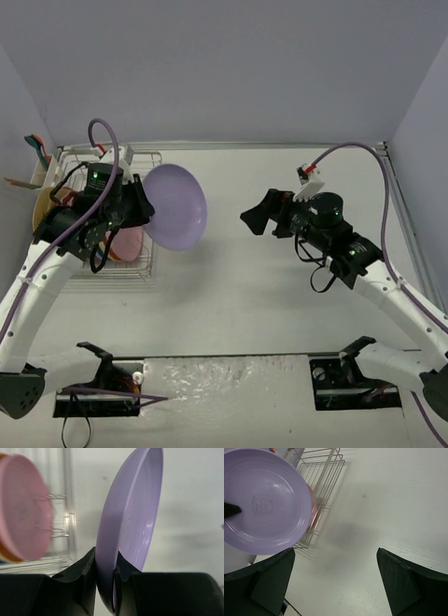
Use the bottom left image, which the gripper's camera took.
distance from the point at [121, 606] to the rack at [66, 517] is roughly 370 millimeters
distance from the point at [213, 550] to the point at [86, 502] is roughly 540 millimeters
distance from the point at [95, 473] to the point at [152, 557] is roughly 335 millimeters
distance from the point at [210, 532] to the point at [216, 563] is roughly 133 millimeters
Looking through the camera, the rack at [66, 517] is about 399 millimeters away.
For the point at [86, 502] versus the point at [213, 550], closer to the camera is the point at [86, 502].
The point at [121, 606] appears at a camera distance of 64 millimeters.
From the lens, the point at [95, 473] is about 427 millimeters away.
